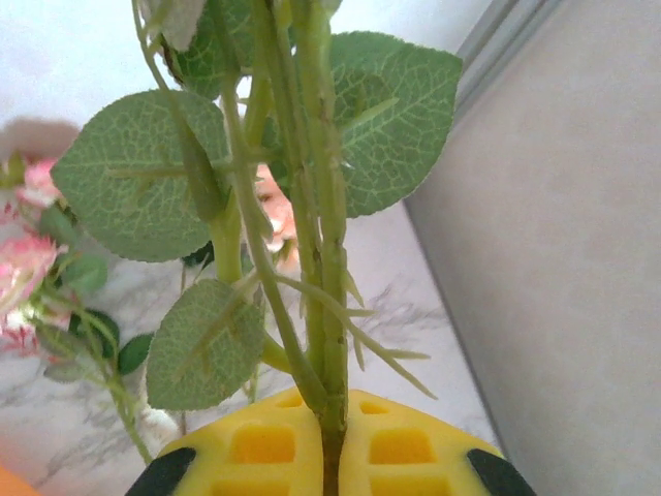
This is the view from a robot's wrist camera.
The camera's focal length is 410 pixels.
(1) For point (222, 319) and point (303, 470), whose distance to the camera is larger?
Solution: Point (222, 319) is more distant.
(2) How far does point (51, 78) lie from the point of view of this shot?
Solution: About 29.9 cm from the camera.
(3) depth of point (66, 141)
Solution: Approximately 35.6 cm.
(4) depth of point (556, 258) relative to point (422, 450), how much more
Solution: Depth difference is 31.0 cm.
